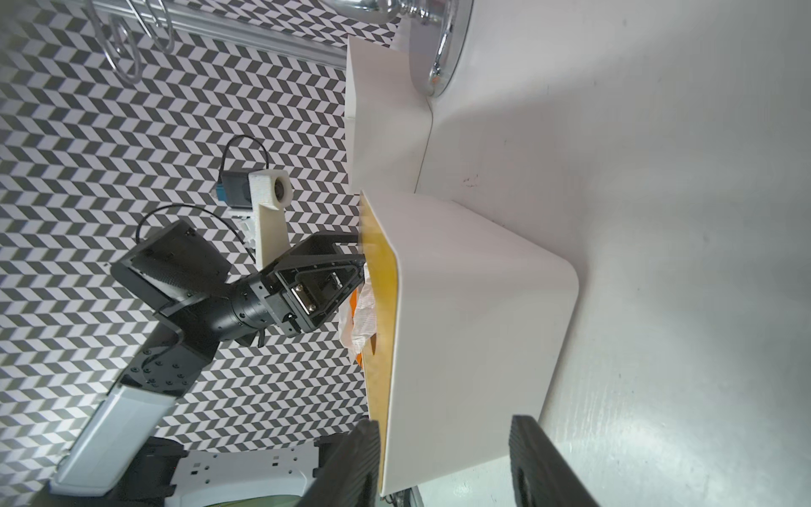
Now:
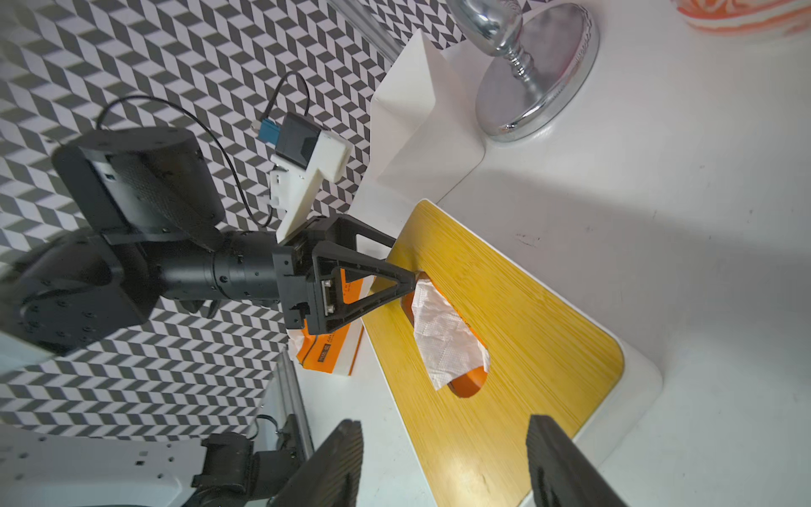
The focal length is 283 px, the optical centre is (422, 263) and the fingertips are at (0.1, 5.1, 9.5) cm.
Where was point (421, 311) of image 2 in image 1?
[365, 287]
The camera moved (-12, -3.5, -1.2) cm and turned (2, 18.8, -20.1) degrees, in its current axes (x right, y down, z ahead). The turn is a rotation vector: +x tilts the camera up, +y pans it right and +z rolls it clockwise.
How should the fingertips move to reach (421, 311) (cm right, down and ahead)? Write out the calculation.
In image 1: (365, 287)
Lens distortion: small
With the camera's turn undone = (365, 287) rotated by (-2, -18.8, 20.1) degrees = (251, 259)
Disparity in x = 251 - 421 = -170 px
Pixels from centre = 251 - 422 = -171 px
Depth = (focal length * move right - pixels from centre * move ahead) / disparity = (283 * (-12) - (-171) * (-1.2)) / (-170) = (-3396 - 205.2) / (-170) = -3601.2 / (-170) = 21.2 cm
Right of the camera ~ -0.1 cm
Down from the camera ~ 3.3 cm
Offset = (right, down, depth) - fingertips = (-0.1, 3.3, 21.2) - (0.1, 5.1, 9.5) = (-0.2, -1.8, 11.7) cm
Between the fingers? no
